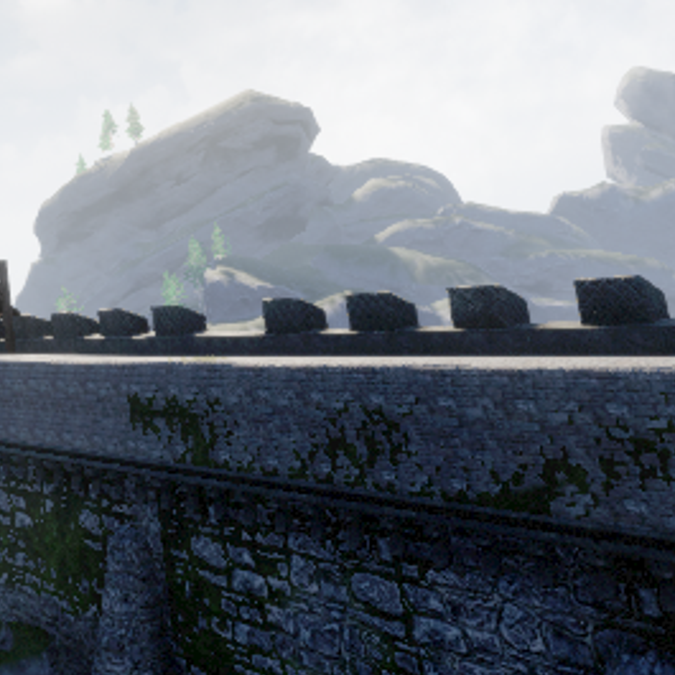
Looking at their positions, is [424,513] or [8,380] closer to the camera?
[424,513]

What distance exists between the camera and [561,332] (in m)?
19.0

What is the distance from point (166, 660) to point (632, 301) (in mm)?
14830

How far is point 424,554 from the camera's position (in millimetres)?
17880

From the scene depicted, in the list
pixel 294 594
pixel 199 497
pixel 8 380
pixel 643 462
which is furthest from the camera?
pixel 8 380

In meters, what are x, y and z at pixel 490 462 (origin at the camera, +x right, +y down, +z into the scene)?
(2.51, 2.03, 16.03)

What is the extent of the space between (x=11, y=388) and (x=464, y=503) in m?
15.4

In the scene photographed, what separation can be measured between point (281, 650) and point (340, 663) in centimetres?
168

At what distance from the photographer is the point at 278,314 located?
78.5 feet

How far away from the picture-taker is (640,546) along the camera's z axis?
49.1 feet

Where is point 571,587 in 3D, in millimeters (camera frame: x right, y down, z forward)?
(3763, 4025, 16206)

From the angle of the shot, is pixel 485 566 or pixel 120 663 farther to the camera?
pixel 120 663

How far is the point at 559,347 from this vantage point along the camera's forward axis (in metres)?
19.1

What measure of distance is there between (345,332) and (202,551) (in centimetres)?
661

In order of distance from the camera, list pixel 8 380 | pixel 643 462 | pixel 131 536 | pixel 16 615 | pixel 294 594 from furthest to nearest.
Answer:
pixel 16 615, pixel 8 380, pixel 131 536, pixel 294 594, pixel 643 462

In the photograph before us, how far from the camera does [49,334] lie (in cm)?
3260

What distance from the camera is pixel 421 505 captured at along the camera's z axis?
17.0 m

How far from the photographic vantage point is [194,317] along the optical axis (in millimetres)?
27011

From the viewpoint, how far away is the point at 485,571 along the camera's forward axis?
16.9 m

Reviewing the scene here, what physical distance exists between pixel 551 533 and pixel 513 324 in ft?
18.8

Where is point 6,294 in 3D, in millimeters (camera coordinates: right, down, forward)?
(-13408, -1646, 31496)

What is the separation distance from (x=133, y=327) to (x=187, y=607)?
9917 millimetres

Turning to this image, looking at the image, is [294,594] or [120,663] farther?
[120,663]
